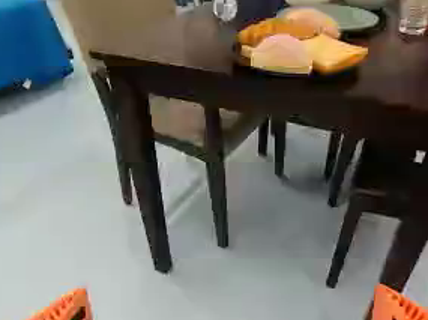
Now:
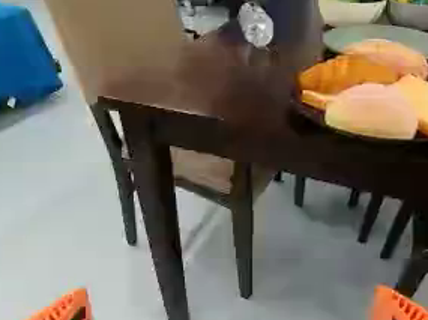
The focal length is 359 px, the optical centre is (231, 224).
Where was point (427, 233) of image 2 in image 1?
[361, 177]
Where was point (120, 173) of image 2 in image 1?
[116, 134]
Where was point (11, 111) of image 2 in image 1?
[26, 92]
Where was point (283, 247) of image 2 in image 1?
[259, 207]
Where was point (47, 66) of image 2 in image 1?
[60, 53]
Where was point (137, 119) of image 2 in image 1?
[119, 69]
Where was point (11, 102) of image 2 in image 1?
[26, 84]
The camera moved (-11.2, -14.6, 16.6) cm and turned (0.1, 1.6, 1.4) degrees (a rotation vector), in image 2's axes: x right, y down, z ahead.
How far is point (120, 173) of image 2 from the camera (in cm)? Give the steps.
Match in image 1: (116, 134)
Lens distortion: small
With the camera's turn undone = (116, 134) rotated by (-0.1, -1.6, -1.4) degrees = (103, 137)
Disparity in y = 137 − 173 = -36 px
Pixels from centre = 137 − 224 = -87 px
Depth = (focal length × move down − pixels from centre × move ahead) / disparity = (359 × (-14.6) − (-87) × 16.6) / (-36) = (-5241.4 − (-1444.2)) / (-36) = -3797.2 / (-36) = 105.5 cm
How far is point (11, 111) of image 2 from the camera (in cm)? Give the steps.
Match in image 1: (26, 92)
Lens distortion: small
With the camera's turn undone = (26, 92) rotated by (-0.1, -1.6, -1.4) degrees = (9, 96)
Disparity in y = 96 − 111 = -15 px
Pixels from centre = 96 − 224 = -128 px
Depth = (focal length × move down − pixels from centre × move ahead) / disparity = (359 × (-14.6) − (-128) × 16.6) / (-15) = (-5241.4 − (-2124.8)) / (-15) = -3116.6 / (-15) = 207.8 cm
